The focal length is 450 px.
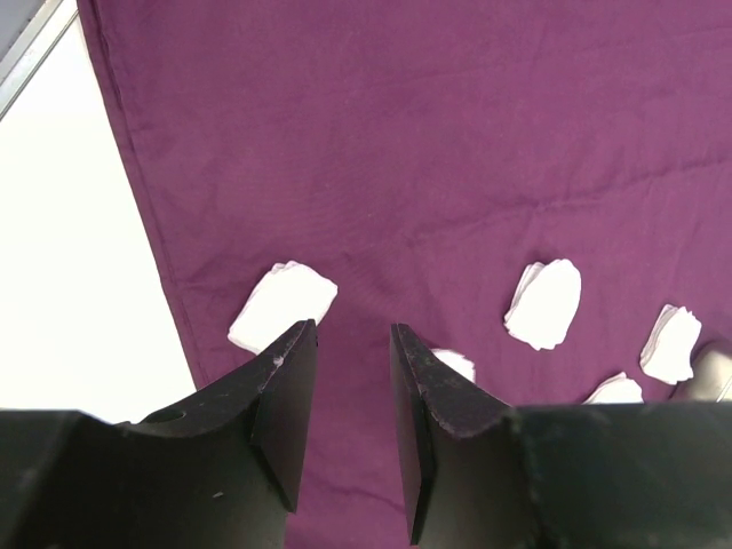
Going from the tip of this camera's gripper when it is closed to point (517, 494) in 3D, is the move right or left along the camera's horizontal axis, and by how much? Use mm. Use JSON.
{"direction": "right", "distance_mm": 16}

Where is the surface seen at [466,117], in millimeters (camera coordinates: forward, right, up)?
(356, 77, 131)

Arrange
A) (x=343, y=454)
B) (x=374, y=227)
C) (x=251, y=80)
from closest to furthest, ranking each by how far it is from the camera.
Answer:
(x=251, y=80) < (x=374, y=227) < (x=343, y=454)

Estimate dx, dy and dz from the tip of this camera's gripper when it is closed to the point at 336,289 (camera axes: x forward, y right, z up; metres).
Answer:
(0.200, -0.019, 0.009)

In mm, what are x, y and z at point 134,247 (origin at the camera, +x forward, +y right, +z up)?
(305, -161, 23)

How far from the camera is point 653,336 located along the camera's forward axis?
0.449 m

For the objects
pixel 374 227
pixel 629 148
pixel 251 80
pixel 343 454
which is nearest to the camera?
pixel 251 80

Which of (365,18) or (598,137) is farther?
(598,137)

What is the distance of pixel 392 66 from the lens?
1.093 feet

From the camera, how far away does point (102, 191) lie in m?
0.294

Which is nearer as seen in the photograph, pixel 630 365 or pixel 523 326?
pixel 523 326

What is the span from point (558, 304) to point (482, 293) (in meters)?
0.069

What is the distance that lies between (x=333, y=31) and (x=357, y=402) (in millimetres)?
285

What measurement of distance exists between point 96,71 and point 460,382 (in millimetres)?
309

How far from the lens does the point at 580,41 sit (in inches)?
14.73

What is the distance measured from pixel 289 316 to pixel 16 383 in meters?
0.189

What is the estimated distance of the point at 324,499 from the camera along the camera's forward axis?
381 millimetres

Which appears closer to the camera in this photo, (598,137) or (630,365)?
(598,137)

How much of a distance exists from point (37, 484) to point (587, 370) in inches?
18.72

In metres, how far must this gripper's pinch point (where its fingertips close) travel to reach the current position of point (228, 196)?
0.204

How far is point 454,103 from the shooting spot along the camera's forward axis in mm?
352

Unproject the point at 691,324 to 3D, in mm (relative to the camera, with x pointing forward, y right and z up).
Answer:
(452, 329, -44)

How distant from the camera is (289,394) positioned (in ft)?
0.316

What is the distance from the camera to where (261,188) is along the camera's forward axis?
32.0 centimetres

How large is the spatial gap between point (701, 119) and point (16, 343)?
1.970ft

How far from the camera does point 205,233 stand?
31.4cm

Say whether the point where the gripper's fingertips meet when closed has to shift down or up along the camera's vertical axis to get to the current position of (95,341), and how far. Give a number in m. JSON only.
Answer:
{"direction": "down", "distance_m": 0.026}
